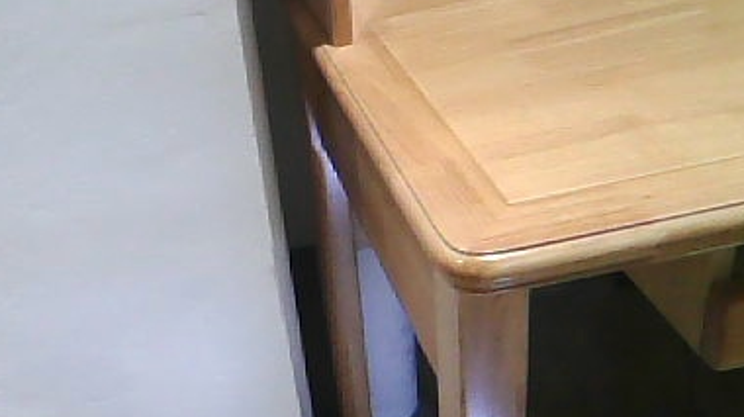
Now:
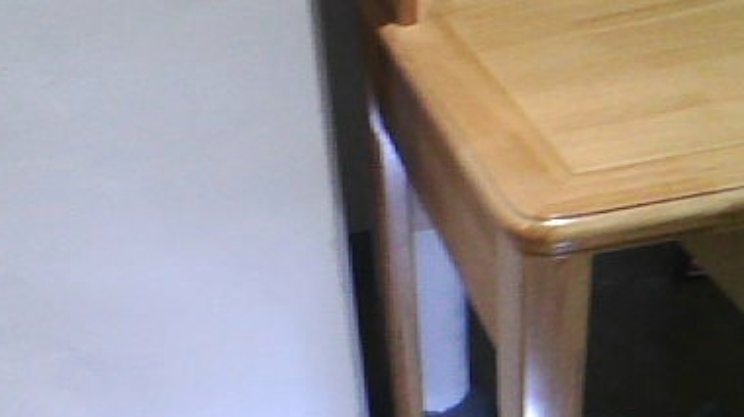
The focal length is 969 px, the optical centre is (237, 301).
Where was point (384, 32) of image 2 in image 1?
[319, 53]
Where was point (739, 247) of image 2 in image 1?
[679, 273]
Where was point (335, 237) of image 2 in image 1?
[274, 263]
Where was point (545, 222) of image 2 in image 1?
[480, 257]
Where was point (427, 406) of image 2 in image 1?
out of view
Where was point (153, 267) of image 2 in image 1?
[87, 297]
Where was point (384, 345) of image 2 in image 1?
[332, 364]
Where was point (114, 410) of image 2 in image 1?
out of view
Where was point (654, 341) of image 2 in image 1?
[601, 349]
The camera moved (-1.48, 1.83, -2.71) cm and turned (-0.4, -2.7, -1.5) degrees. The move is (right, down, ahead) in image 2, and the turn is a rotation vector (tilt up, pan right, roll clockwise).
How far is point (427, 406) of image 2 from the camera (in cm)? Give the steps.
Match in image 1: out of view, so can't triangulate
Depth by eye: about 132.1 cm
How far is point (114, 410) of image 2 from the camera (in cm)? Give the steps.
Match in image 1: out of view, so can't triangulate
Depth by eye: about 91.9 cm
